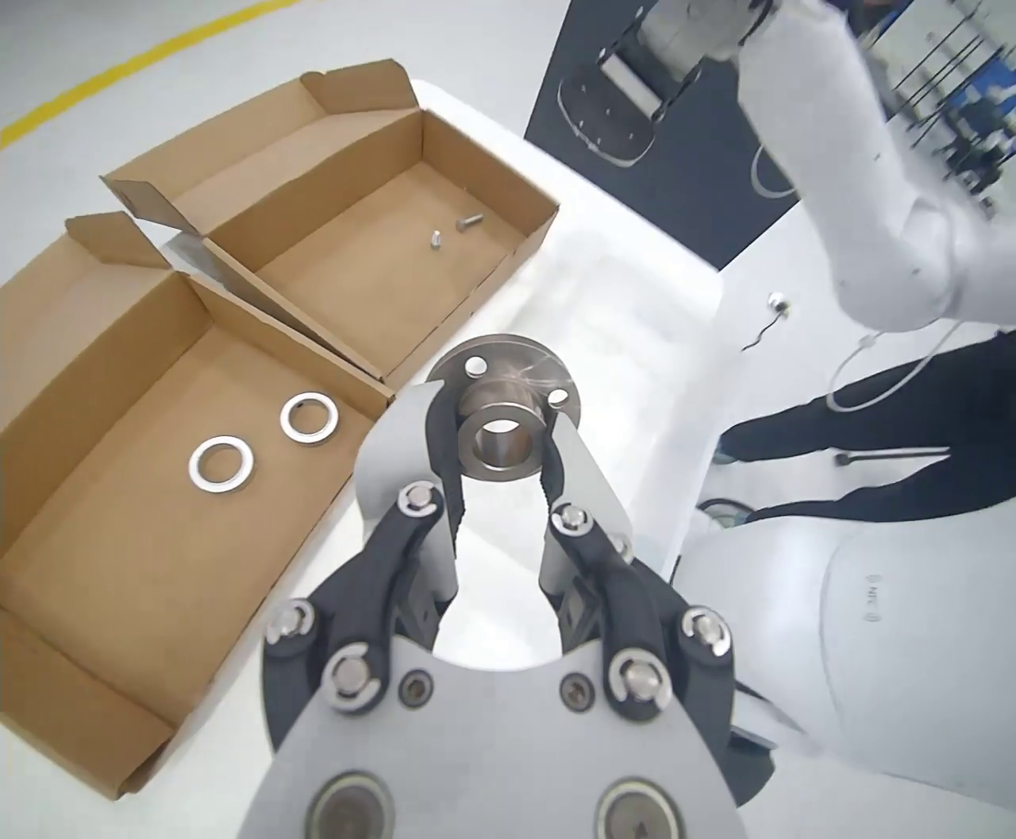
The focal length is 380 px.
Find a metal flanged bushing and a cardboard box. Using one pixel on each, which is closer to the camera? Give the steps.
Metal flanged bushing: at (506, 383), depth ≈ 13.0 cm
Cardboard box: at (132, 578), depth ≈ 28.5 cm
Depths: 13.0 < 28.5
Closer: metal flanged bushing
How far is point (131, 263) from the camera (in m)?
0.313
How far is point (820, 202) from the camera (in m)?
0.332
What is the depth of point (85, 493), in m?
0.295
